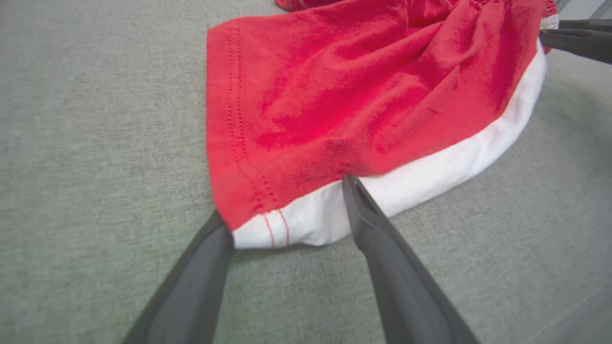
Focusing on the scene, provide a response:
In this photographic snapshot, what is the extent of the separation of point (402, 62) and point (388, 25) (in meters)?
0.030

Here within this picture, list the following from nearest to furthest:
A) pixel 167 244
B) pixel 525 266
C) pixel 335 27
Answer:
pixel 167 244, pixel 525 266, pixel 335 27

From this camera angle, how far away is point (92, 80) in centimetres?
13.1

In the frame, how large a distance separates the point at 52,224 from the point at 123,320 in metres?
0.052

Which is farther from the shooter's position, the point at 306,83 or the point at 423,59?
the point at 423,59

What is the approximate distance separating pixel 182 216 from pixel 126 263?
1.06 inches

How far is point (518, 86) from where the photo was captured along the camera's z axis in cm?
15.4

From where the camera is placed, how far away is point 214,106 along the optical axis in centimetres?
12.5

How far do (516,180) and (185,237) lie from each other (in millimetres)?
196

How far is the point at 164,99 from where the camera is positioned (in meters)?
0.132

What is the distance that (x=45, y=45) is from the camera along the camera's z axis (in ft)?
0.446

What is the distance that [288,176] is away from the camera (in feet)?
0.358

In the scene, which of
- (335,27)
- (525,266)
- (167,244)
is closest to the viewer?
(167,244)

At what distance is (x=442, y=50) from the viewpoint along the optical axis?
0.160 meters

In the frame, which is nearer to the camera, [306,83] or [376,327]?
[376,327]

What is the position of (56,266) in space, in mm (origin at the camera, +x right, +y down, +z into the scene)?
(-99, 41, 88)

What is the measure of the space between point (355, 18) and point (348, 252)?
15.2cm

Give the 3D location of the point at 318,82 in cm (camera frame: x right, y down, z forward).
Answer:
(0.8, -4.8, 13.6)

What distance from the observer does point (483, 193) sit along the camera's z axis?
5.52 inches

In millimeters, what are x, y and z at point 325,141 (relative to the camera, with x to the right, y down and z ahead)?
(10, -12, 117)

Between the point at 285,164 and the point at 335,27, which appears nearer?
the point at 285,164

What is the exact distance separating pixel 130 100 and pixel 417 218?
0.562 feet

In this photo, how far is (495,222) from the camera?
0.435ft
